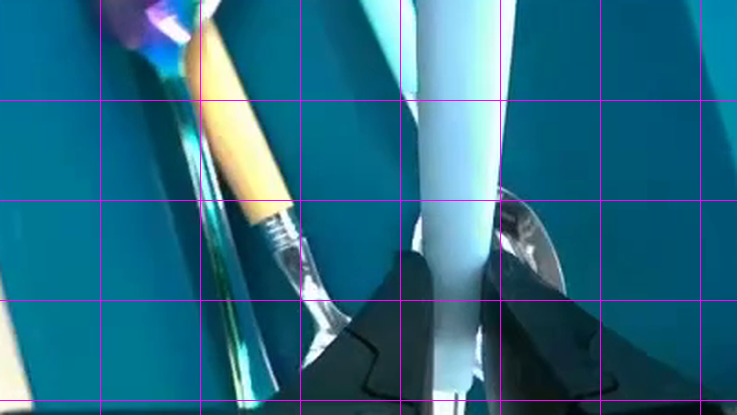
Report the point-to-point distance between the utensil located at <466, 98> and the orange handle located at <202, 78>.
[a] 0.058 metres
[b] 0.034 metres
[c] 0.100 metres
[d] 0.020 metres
[c] 0.100 metres
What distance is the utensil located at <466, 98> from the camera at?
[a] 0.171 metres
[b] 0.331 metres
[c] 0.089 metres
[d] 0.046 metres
[c] 0.089 metres
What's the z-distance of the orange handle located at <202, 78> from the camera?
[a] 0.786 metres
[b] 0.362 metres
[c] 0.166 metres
[c] 0.166 metres
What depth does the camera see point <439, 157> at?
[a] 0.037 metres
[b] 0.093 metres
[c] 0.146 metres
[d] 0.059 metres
[b] 0.093 metres
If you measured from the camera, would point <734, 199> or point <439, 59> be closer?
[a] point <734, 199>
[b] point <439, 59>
[b] point <439, 59>
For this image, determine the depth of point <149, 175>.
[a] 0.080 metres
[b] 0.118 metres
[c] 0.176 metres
[c] 0.176 metres
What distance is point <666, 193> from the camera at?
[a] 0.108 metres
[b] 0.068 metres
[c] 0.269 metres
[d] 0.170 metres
[d] 0.170 metres
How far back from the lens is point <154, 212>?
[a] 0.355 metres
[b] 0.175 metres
[b] 0.175 metres
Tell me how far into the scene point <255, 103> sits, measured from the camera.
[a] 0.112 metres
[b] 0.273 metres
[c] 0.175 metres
[c] 0.175 metres
